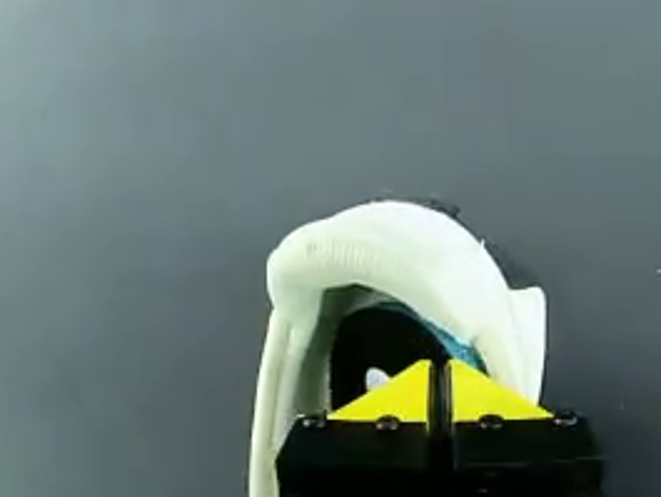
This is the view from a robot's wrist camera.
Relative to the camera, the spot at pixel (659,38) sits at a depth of 20.6 cm.
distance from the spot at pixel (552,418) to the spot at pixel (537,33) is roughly 20.3 cm
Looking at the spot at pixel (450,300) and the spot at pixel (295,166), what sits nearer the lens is the spot at pixel (450,300).
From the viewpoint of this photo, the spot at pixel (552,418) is 8.9 cm away.
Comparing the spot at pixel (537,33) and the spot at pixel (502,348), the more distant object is the spot at pixel (537,33).
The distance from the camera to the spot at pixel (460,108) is 23.0 cm.
